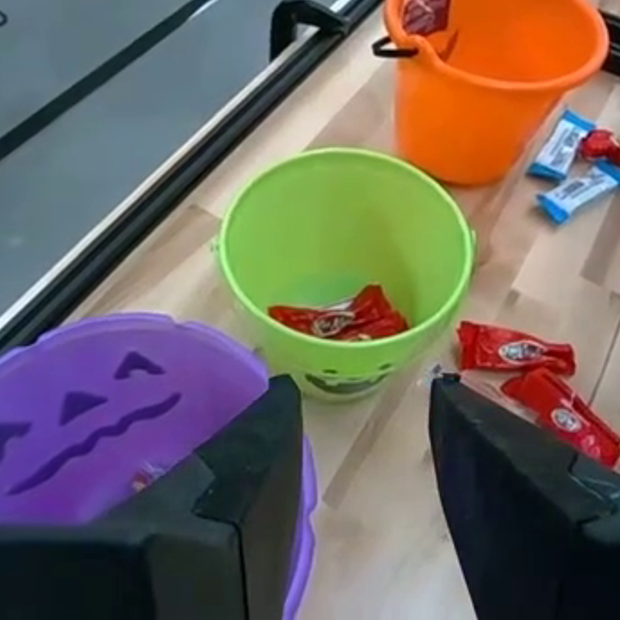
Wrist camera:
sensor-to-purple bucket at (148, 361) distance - 314 millimetres.
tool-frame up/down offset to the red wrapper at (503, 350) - Down: 121 millimetres.
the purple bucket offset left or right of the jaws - Left: 100 millimetres.
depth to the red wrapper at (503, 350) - 419 millimetres.
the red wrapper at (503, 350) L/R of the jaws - Right.
